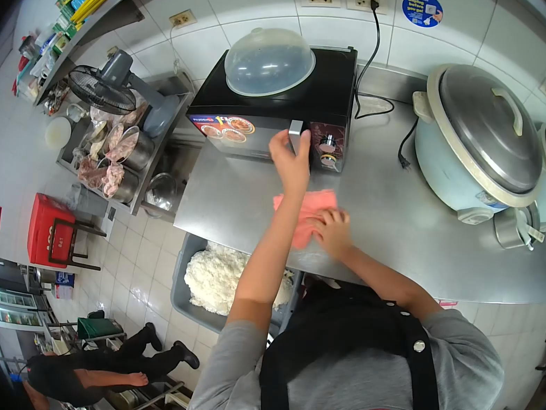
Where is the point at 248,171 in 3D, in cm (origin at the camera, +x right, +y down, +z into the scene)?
(-8.4, -11.5, 72.7)

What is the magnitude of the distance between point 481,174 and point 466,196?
112 millimetres

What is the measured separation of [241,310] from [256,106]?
0.499 m

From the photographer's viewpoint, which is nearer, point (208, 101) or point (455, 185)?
point (455, 185)

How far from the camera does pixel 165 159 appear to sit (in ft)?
5.282

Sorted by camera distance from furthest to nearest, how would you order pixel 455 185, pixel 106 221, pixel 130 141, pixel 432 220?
pixel 106 221 → pixel 130 141 → pixel 432 220 → pixel 455 185

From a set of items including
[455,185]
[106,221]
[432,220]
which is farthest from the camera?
[106,221]

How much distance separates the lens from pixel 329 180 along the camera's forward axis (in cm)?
63.7

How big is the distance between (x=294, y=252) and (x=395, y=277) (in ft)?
0.961

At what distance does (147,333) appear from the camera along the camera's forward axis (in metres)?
1.293

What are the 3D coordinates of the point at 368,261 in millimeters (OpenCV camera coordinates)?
(222, 134, 453)

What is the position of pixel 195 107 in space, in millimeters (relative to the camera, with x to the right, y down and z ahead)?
(-218, -269, 527)

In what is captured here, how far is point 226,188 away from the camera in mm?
711

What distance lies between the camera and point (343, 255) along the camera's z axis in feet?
1.638

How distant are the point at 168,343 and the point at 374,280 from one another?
169.1 centimetres

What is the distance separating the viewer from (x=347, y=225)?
53.6cm

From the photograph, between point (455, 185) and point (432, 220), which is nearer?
point (455, 185)

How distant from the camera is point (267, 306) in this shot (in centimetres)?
36.9

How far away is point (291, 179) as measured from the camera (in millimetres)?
402

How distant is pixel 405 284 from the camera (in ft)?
1.194

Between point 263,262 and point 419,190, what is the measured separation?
511 millimetres

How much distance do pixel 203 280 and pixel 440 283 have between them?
0.813 meters

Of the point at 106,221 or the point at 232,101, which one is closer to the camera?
the point at 232,101
